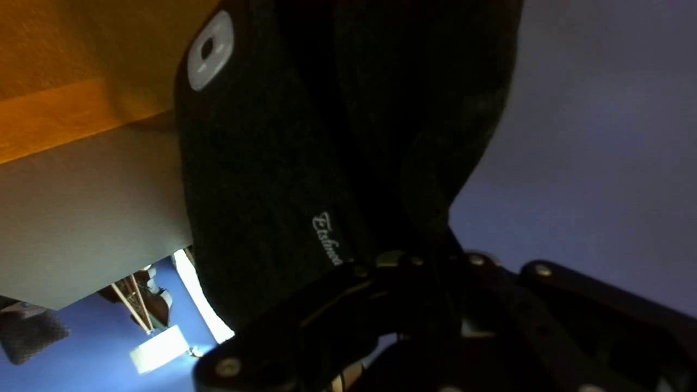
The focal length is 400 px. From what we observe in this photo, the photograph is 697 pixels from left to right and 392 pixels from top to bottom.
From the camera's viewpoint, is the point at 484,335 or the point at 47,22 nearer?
the point at 484,335

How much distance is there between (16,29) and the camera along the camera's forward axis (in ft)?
0.712

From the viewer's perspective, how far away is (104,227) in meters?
0.330

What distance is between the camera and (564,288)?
111 mm

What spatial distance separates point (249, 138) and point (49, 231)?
21.7 centimetres

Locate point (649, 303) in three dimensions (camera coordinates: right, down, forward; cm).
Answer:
(7.8, 2.8, 10.4)

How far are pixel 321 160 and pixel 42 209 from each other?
212 mm

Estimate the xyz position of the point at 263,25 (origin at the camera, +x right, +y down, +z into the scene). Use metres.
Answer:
(-0.033, -0.066, 0.152)

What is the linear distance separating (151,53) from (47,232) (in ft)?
0.508

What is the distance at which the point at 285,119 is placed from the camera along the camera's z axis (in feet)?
0.514

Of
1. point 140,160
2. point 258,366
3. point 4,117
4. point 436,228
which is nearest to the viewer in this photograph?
point 258,366

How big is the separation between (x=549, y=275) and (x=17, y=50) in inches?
10.83

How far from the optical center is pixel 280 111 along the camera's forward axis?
0.157m

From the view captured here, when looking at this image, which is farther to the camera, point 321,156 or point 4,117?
point 4,117

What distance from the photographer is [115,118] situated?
22.2cm

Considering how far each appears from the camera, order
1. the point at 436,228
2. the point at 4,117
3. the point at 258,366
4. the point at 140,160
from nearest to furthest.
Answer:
the point at 258,366 < the point at 436,228 < the point at 4,117 < the point at 140,160

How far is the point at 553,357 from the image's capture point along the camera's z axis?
0.253ft

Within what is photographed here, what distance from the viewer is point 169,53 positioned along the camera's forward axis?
24.8cm

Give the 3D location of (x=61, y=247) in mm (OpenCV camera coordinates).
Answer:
(-233, 40, 322)

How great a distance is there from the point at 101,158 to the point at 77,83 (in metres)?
0.044

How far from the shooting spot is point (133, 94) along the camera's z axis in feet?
0.755

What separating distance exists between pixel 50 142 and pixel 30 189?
44 millimetres

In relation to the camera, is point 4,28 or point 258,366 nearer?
point 258,366
